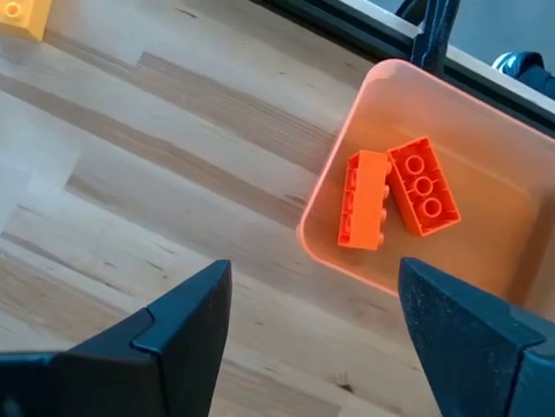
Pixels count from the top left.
What about the orange tray at pixel (554,266), within 500 mm of the jaw tips? (yes/no)
Yes.

